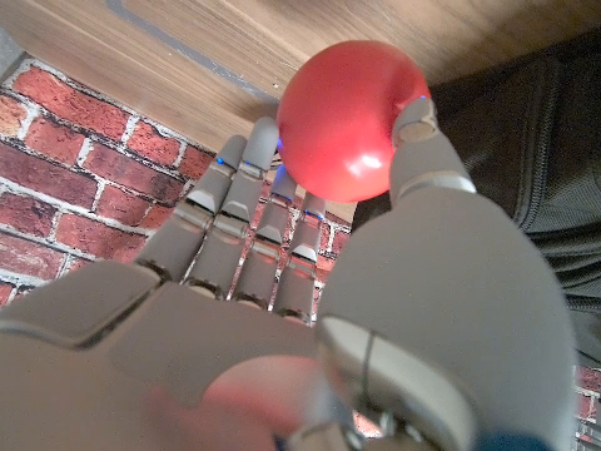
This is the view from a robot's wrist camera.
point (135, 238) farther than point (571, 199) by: 37.2 centimeters
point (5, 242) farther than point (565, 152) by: 30.8 centimeters
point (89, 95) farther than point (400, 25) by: 29.7 centimeters
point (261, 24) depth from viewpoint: 25.1 centimeters
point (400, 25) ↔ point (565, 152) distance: 13.4 centimeters
